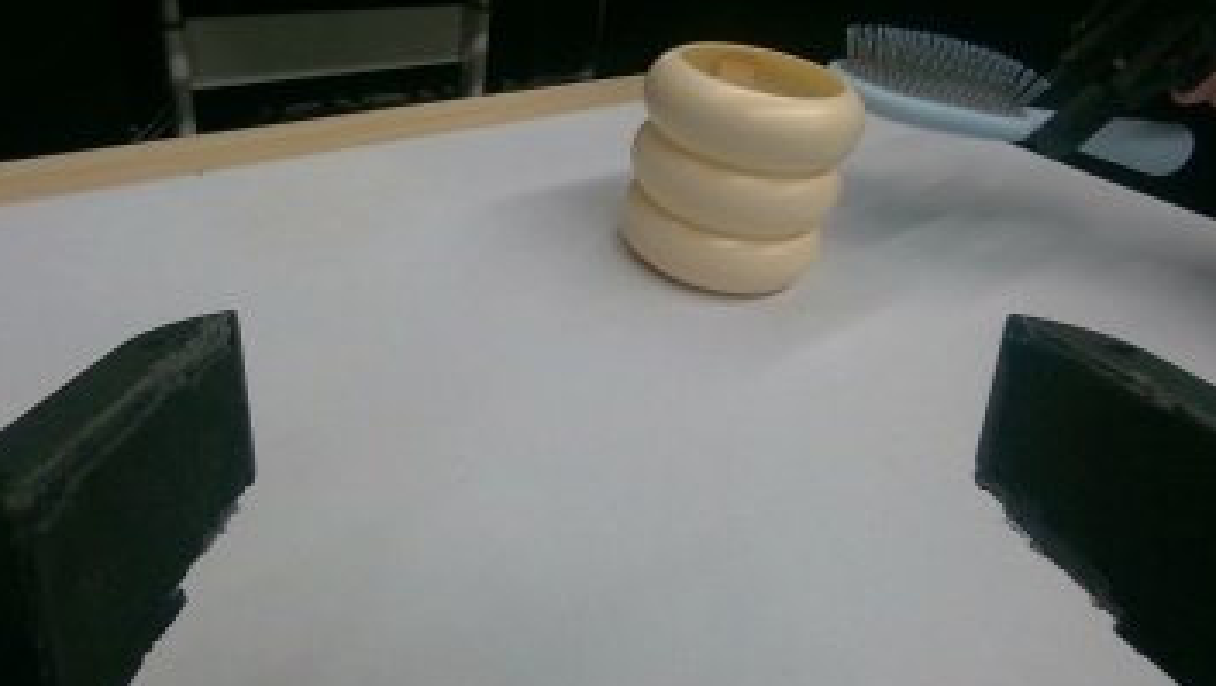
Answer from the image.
**Question:** How wide does the hand have to open to take the cream ringed cup?
**Answer:** Looks like 9.7 centimeters.

**Question:** Which one's further back, the light blue hairbrush or the cream ringed cup?
**Answer:** The light blue hairbrush is deeper.

